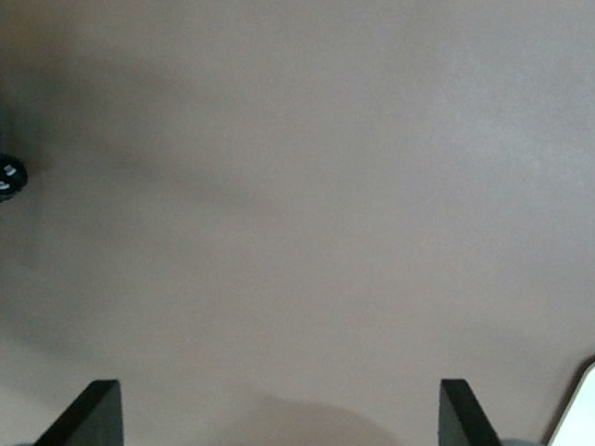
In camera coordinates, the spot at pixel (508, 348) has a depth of fifty-three centimetres.
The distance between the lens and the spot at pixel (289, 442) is fifty-eight centimetres.
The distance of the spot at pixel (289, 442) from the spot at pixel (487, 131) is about thirty-seven centimetres.
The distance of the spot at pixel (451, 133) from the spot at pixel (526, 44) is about ten centimetres.
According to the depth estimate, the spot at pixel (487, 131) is forty-eight centimetres from the camera.
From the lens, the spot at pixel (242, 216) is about fifty-three centimetres away.
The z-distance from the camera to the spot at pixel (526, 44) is forty-six centimetres.
